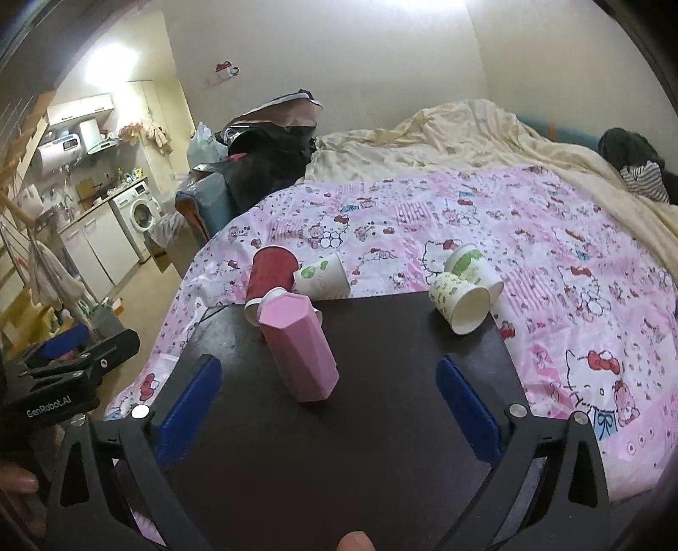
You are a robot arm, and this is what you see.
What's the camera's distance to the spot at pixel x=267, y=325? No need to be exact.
232mm

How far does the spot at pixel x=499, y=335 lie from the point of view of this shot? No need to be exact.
297mm

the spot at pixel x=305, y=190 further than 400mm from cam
yes

